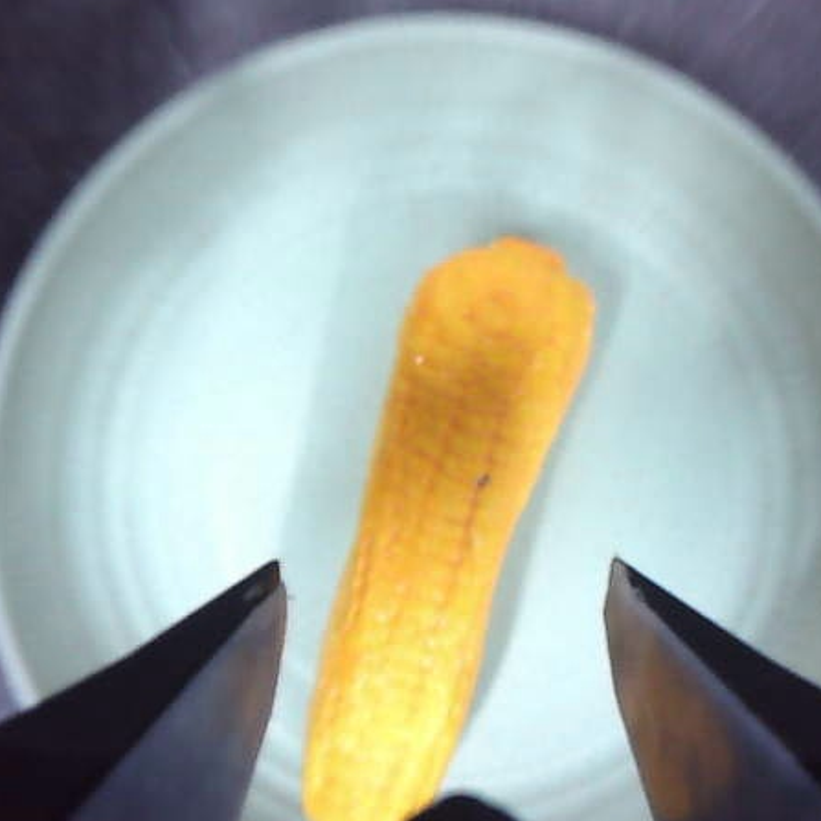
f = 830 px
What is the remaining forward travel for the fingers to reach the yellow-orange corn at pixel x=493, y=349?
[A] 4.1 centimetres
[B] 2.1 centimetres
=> [A] 4.1 centimetres
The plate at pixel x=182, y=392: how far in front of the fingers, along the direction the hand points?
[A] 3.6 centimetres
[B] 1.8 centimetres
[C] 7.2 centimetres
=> [C] 7.2 centimetres
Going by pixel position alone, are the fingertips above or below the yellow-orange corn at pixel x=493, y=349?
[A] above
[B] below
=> [B] below
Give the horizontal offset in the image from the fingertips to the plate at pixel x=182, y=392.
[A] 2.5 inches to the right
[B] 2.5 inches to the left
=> [B] 2.5 inches to the left
